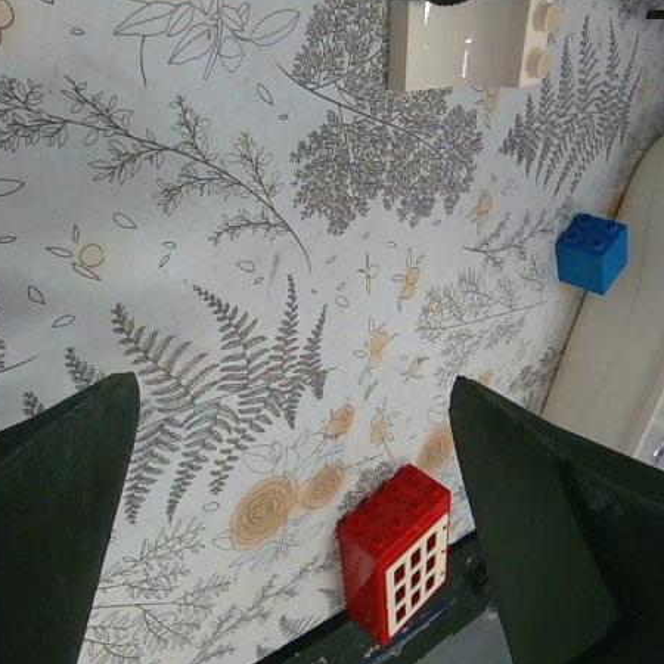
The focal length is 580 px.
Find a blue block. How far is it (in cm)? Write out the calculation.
Location: (592, 247)
Edge pixels: (558, 241), (626, 264)
Size in the image = √((626 − 558)² + (264 − 241)²) = 72 px
True size ≈ 4.8 cm
Distance from the camera = focal length × true size ÷ size in the image = 580 × 4.8 ÷ 72 = 38.7 cm
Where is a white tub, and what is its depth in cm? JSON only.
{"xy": [654, 351], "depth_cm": 39.4}
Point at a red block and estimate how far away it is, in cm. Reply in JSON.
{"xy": [394, 536], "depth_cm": 31.7}
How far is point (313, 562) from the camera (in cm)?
32.7
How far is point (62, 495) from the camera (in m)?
0.103
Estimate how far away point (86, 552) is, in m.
0.114
